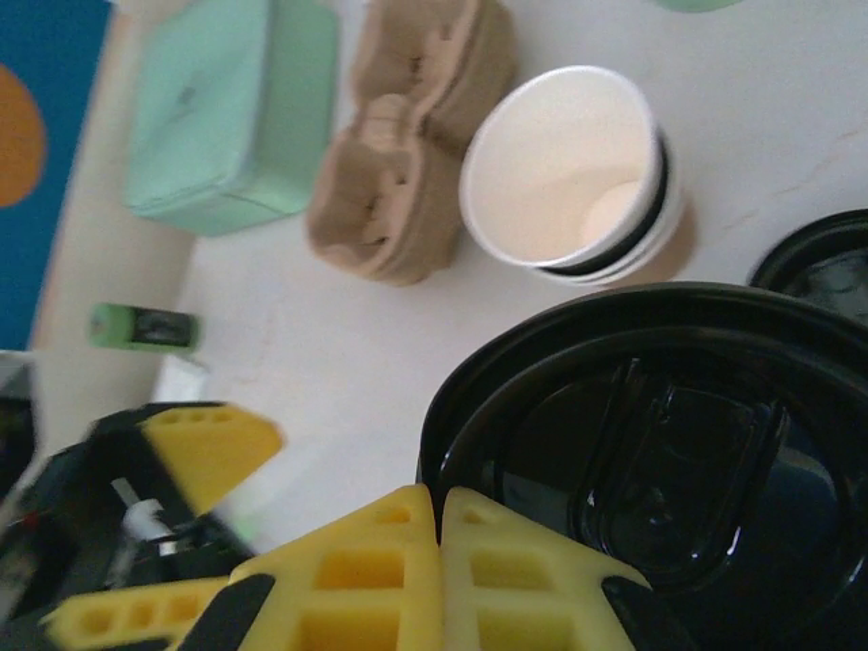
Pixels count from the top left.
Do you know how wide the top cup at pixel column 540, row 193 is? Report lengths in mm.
The true width of the top cup at pixel column 540, row 193 is 89 mm.
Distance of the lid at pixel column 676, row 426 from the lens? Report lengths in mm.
The scene depth at the lid at pixel column 676, row 426 is 94 mm.
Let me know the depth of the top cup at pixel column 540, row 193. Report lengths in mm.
The photo places the top cup at pixel column 540, row 193 at a depth of 269 mm.
